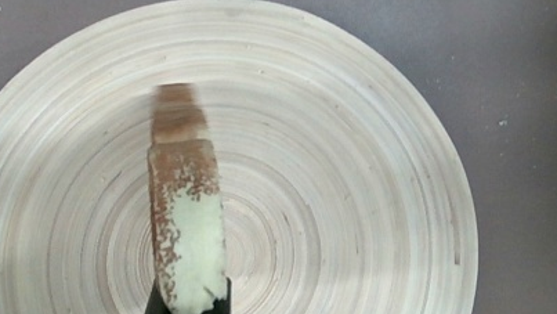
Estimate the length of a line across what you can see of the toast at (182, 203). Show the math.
Real size ≈ 1.9 cm
Endpoints: (151, 206), (221, 201)
Size in pixels = √((221 - 151)² + (206 - 201)²) = 70 px
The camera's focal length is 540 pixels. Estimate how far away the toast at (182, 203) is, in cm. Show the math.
Distance = focal length × real size / size in pixels = 540 × 1.9 / 70 = 14.7 cm
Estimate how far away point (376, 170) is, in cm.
31.4
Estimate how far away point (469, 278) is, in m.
0.31
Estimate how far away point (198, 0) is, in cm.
27.8
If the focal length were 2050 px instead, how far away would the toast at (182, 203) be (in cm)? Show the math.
Distance = focal length × real size / size in pixels = 2050 × 1.9 / 70 = 55.6 cm
